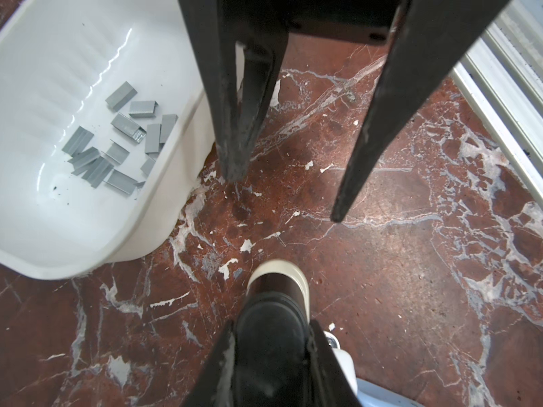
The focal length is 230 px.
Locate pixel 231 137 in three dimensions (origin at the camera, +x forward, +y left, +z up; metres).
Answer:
(0.099, 0.017, 0.026)

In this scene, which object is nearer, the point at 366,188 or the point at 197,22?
the point at 197,22

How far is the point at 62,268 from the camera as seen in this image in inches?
4.84

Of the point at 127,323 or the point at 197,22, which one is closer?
the point at 197,22

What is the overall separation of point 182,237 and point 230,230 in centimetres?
4.1

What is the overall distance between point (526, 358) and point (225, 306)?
20.7cm

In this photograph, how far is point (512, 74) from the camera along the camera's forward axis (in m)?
0.199

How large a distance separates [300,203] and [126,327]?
0.161 m

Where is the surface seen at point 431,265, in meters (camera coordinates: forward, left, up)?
(0.168, -0.118, -0.043)

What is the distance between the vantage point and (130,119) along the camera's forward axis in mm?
210

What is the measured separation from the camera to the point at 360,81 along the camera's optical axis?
0.683ft

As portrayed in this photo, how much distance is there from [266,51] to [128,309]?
0.195 meters

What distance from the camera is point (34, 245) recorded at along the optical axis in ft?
0.482

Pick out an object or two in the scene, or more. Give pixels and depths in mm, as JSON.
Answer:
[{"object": "staples", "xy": [115, 148], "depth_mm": 208}, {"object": "white tray", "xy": [20, 211], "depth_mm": 179}, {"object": "aluminium rail", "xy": [531, 134], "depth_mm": 184}]

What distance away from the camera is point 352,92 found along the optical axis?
206 millimetres

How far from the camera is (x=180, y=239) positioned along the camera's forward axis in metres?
0.189

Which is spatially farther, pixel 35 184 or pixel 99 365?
pixel 35 184

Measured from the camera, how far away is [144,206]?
128 millimetres
